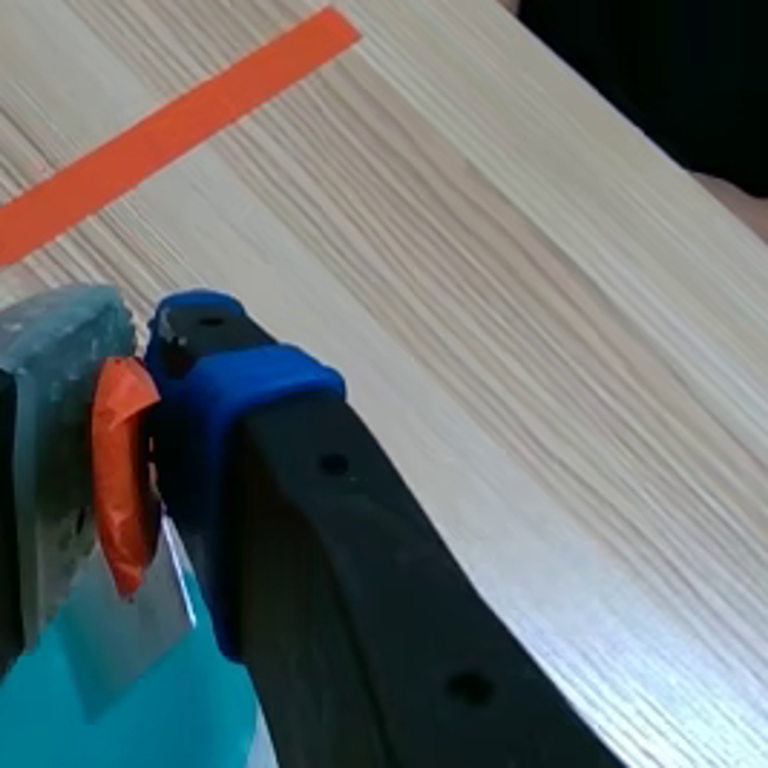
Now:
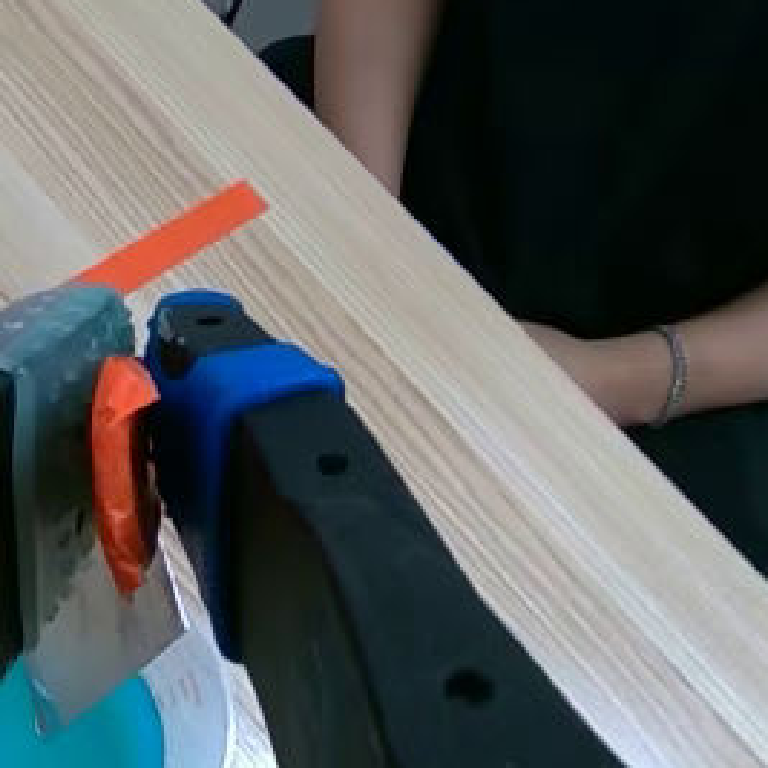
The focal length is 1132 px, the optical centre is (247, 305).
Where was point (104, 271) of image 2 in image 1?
[164, 121]
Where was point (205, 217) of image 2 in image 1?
[286, 51]
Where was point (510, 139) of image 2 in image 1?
out of view
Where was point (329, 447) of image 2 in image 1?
on the gripper
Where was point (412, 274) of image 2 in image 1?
[545, 109]
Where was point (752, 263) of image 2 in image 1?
out of view
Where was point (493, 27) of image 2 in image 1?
out of view
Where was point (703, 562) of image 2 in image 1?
out of view
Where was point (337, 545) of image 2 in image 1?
on the gripper
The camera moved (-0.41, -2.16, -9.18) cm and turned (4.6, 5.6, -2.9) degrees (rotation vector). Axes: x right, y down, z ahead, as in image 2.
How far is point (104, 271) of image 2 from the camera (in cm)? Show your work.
Same point in image 1: (164, 121)
Lens distortion: small
Corrected for the turn = (164, 121) rotated by (-4.6, -5.6, 2.9) degrees = (60, 205)
Disparity in y = 205 − 271 = -66 px
Pixels from centre = 205 − 305 = -100 px
Depth = (focal length × move down − pixels from centre × move ahead) ÷ disparity = (1132 × (-2.16) − (-100) × (-9.18)) ÷ (-66) = (-2445.12 − 918) ÷ (-66) = -3363.12 ÷ (-66) = 51.0 cm
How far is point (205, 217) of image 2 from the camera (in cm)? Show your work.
Same point in image 1: (286, 51)
Lens distortion: small
Corrected for the turn = (286, 51) rotated by (-4.6, -5.6, 2.9) degrees = (186, 144)
Disparity in y = 144 − 217 = -73 px
Pixels from centre = 144 − 305 = -161 px
Depth = (focal length × move down − pixels from centre × move ahead) ÷ disparity = (1132 × (-2.16) − (-161) × (-9.18)) ÷ (-73) = (-2445.12 − 1477.98) ÷ (-73) = -3923.1 ÷ (-73) = 53.7 cm
